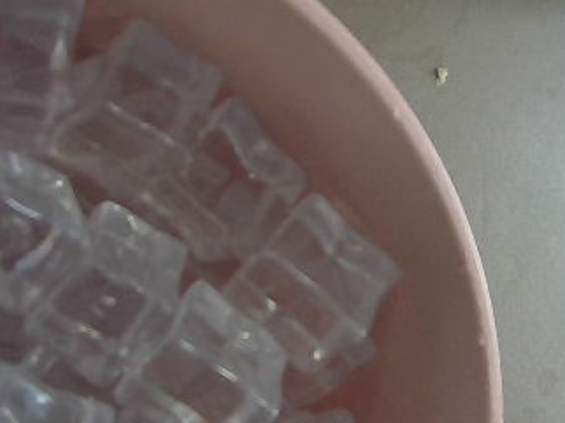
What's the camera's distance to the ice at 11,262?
142 mm, roughly.
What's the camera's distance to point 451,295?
146 mm, roughly.
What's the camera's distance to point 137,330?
153 mm, roughly.
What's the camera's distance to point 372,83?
125 mm, roughly.
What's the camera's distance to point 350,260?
155 mm, roughly.
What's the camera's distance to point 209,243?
157 mm, roughly.
